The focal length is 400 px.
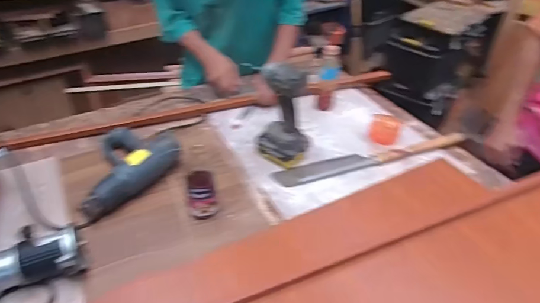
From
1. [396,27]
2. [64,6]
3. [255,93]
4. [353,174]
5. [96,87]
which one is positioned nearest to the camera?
[353,174]

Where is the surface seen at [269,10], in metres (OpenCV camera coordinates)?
(-0.003, -0.442, 1.242)

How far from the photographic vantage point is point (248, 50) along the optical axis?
4.253 feet

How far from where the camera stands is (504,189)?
0.86 m

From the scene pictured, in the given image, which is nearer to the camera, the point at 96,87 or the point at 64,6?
the point at 64,6

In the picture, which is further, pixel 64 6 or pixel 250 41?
pixel 64 6

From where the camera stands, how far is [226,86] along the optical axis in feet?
3.92

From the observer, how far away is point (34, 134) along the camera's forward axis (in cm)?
101.3

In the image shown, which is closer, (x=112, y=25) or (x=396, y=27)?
(x=112, y=25)

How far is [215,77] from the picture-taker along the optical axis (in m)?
1.19

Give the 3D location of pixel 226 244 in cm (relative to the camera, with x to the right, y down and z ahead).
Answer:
(-8.5, 18.1, 77.1)

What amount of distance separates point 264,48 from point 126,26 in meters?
1.03

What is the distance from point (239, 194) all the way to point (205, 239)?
0.422 ft

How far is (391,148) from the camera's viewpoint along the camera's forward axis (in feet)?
3.32

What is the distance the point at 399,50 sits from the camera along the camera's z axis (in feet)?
8.11

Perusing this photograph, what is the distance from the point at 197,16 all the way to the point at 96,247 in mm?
769

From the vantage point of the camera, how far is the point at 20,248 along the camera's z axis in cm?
66.1

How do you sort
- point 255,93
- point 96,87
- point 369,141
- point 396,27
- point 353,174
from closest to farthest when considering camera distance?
point 353,174, point 369,141, point 255,93, point 96,87, point 396,27

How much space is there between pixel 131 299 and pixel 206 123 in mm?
522

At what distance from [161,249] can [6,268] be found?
0.845 ft

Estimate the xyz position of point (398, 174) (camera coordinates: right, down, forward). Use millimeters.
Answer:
(295, 54, 905)

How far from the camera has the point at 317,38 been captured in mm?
2537

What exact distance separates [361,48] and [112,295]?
2.25m
